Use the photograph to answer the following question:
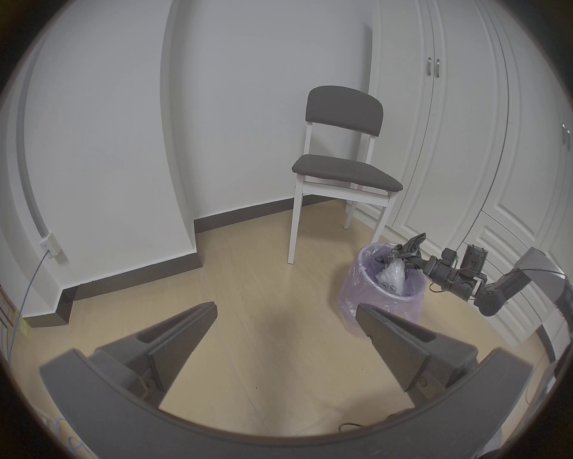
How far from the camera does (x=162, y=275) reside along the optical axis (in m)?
0.552

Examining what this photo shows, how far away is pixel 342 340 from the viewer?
430 millimetres

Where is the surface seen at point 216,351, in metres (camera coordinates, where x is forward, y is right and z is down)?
(0.377, -0.215, 0.374)

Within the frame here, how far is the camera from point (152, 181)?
382 millimetres

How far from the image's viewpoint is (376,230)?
550 mm

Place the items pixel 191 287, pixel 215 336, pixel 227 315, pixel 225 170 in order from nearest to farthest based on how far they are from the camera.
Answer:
pixel 215 336, pixel 227 315, pixel 191 287, pixel 225 170

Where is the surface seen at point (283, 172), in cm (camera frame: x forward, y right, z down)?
(94.7, -1.8, -36.6)

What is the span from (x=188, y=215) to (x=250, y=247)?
0.347 metres

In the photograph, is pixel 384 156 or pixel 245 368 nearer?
pixel 245 368

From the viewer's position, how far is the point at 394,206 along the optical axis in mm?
813

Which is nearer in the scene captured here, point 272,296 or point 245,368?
point 245,368

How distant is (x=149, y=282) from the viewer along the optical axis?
52.9 cm

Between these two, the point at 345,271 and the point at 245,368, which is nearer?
the point at 245,368

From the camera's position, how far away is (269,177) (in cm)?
91.7

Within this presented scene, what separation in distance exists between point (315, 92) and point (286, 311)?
955 mm

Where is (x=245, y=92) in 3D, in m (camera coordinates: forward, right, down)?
(0.578, -0.195, -0.664)

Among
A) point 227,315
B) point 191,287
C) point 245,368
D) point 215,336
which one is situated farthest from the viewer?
point 191,287

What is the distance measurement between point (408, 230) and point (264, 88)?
3.639 ft

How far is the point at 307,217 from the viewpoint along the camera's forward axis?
1.058 meters

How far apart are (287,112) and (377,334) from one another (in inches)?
38.87

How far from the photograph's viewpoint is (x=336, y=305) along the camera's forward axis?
542 mm

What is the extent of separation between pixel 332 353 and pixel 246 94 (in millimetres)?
1117

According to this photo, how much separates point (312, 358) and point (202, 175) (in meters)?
0.890
